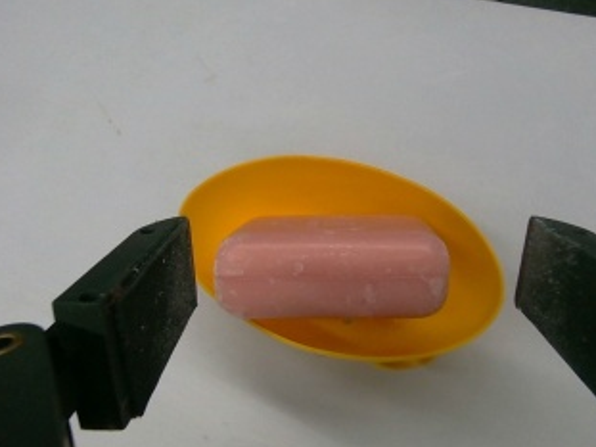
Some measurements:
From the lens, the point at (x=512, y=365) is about 6.9 in away.
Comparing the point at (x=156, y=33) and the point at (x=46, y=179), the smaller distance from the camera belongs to the point at (x=46, y=179).
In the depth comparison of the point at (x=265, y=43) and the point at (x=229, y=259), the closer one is the point at (x=229, y=259).
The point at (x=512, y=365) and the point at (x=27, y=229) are 10.8 in apart.
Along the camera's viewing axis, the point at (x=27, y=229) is 10.2 in out.
